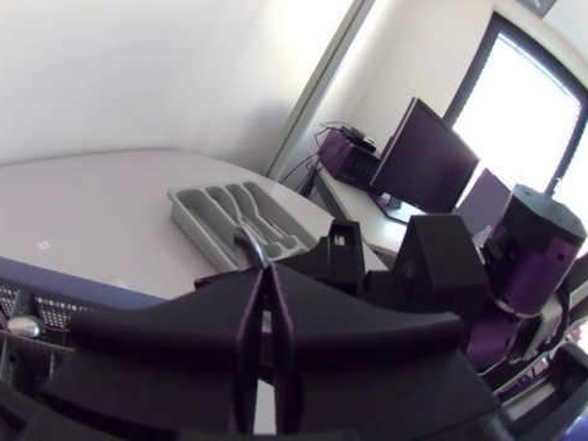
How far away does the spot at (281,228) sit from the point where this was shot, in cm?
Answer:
From the viewpoint of this photo, the spot at (281,228) is 71.4 centimetres away.
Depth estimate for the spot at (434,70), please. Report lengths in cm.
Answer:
The spot at (434,70) sits 170.3 centimetres from the camera.
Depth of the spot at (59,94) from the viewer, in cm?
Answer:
In this image, the depth of the spot at (59,94) is roughly 39.0 centimetres.
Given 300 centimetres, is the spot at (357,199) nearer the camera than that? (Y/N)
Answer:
Y
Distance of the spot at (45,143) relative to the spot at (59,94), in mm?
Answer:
In the real scene, the spot at (59,94) and the spot at (45,143) are separated by 122 millimetres, point to point.
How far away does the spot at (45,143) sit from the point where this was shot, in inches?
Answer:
From the lens, the spot at (45,143) is about 16.8 inches away.
